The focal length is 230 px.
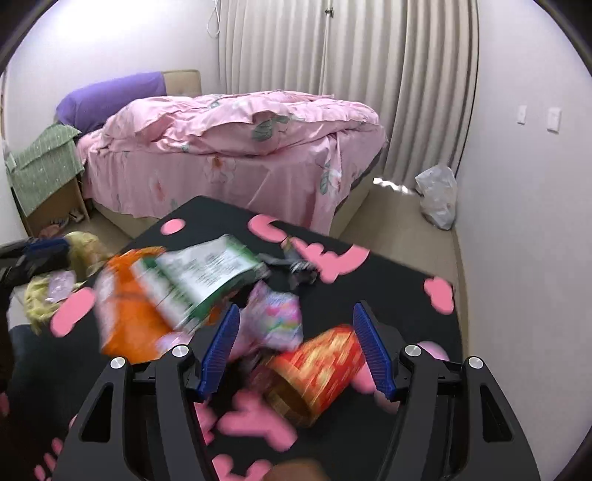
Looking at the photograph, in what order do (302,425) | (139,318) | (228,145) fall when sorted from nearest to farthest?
(139,318) < (302,425) < (228,145)

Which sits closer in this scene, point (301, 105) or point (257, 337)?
point (257, 337)

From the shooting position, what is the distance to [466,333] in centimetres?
72.8

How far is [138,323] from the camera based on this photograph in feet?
0.445

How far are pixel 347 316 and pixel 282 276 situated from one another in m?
0.102

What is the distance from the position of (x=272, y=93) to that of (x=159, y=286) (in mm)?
1233

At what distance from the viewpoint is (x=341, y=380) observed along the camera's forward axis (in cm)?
16.2

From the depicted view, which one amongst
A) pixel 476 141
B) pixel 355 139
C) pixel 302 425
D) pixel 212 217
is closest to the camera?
pixel 302 425

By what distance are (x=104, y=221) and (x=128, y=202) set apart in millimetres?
770

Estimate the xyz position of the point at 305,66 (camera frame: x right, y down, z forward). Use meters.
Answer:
(0.081, -1.782, 1.710)

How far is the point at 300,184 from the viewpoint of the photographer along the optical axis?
484 millimetres

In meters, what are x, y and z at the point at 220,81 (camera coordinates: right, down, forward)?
(-0.947, -2.080, 2.159)

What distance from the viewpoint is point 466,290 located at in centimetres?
89.2

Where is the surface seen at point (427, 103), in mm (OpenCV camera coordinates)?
(1114, -1240, 1419)

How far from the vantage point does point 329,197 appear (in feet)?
1.751

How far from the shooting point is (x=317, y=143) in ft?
1.690

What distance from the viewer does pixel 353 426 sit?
16.7cm

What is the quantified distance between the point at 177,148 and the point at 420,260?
1.245 m

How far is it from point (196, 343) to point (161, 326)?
0.312 feet

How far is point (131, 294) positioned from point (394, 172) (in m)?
2.205

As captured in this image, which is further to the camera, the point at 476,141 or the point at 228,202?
the point at 476,141

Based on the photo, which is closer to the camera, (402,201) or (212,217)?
(212,217)

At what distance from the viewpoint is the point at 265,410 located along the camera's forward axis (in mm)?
173
